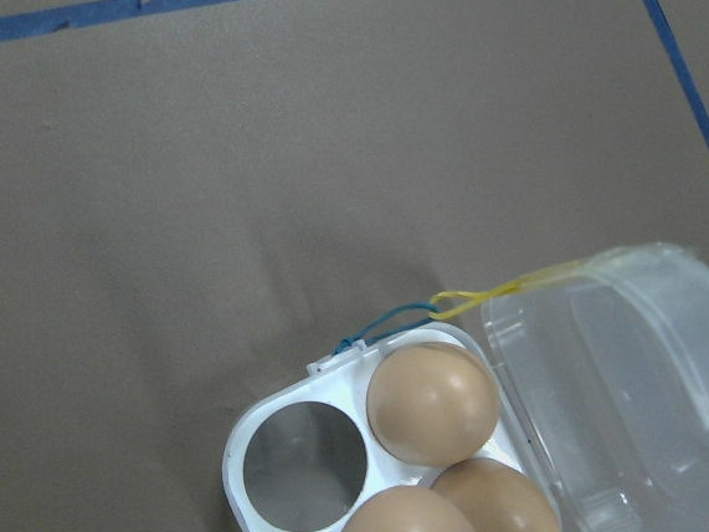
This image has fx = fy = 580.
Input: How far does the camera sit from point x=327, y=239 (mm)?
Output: Somewhere near 237 mm.
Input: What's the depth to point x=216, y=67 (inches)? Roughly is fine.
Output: Estimated at 9 in.
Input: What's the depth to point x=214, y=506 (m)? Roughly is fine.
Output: About 0.21 m from the camera.
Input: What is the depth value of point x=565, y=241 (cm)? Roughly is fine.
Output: Roughly 27 cm.
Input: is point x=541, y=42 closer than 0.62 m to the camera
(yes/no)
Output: yes
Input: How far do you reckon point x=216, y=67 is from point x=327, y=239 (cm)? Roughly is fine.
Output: About 8 cm.
